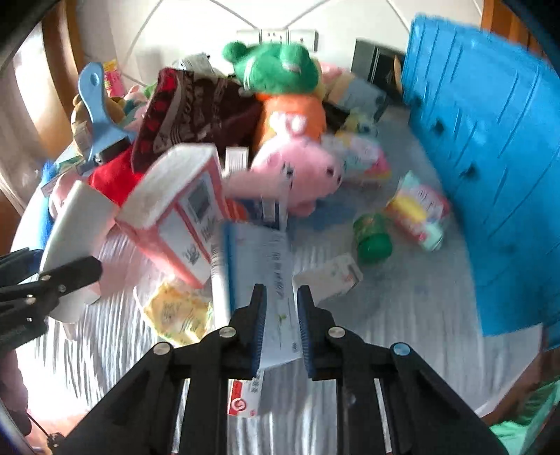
In this photo, does the yellow packet at pixel column 176, row 312 lie less than 7 centimeters from the point the shot was taken from? No
Compute the depth of the pink tissue pack at pixel column 178, row 213 in camera coordinates. Answer in cm. 14.0 centimeters
is the flat white-and-blue medicine box at pixel column 258, row 273 behind the green jar at pixel column 372, row 237 depth-wise No
Report the depth value at the snack pack at pixel column 418, row 217. Answer in cm. 22.0 centimeters
Tell me the distance from the camera to pixel column 173, row 159. Answer in cm. 14.8 centimeters
Which is farther from the spot the photo was taken from, pixel column 158, row 298 or pixel column 336, row 329? Pixel column 158, row 298
Which is further off, pixel column 351, row 283 or pixel column 267, row 335? Pixel column 351, row 283
how far is the snack pack at pixel column 418, row 217 from the yellow packet at pixel column 176, row 312 in real life
Answer in cm. 28.6 centimeters
